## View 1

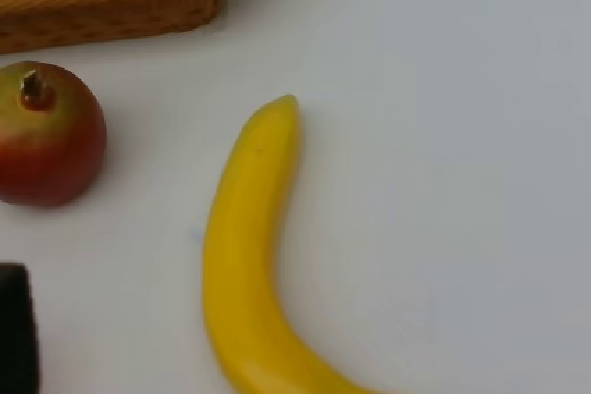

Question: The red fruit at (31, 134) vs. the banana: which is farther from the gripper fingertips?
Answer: the red fruit

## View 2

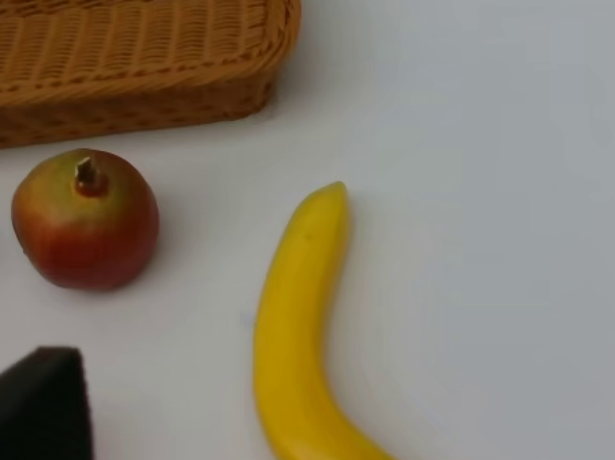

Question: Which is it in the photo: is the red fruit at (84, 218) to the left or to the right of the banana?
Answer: left

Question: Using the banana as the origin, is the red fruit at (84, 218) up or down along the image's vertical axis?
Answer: up

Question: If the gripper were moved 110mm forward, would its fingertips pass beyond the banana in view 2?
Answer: no

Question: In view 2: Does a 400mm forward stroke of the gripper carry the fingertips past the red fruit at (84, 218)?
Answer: yes

